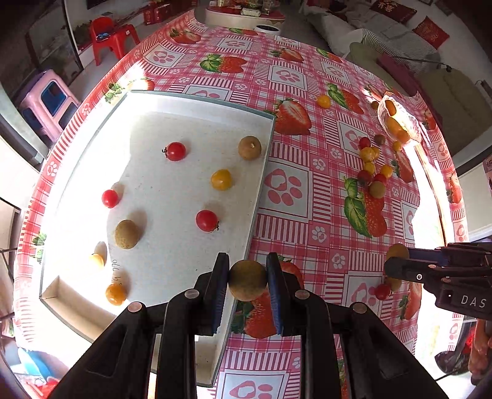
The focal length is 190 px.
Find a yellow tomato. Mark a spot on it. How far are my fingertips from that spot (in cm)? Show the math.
Where the fingertips would meet: at (247, 258), depth: about 13.1 cm
Yellow tomato: at (221, 180), depth: about 18.4 cm
Forward = object depth - fingertip depth = 18.4 - 13.1 = 5.3 cm
Right of the fingertips: about -2.6 cm
Down from the fingertips: about -6.3 cm
Total distance = sqrt(forward^2 + right^2 + down^2) = sqrt(5.3^2 + (-2.6)^2 + (-6.3)^2) = 8.6 cm
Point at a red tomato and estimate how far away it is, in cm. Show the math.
Location: (207, 220)
Edges: (195, 220), (218, 220)
Span in the image = 218 - 195 = 23 px
Physical span: about 2.1 cm
Distance = focal length * physical span / span in the image = 190 * 2.1 / 23 = 17.3 cm
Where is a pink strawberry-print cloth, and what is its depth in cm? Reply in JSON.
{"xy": [303, 223], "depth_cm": 20.5}
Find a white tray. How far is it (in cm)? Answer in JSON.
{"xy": [164, 193], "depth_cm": 18.6}
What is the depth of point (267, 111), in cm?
25.2
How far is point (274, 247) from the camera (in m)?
0.19
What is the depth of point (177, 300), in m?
0.07
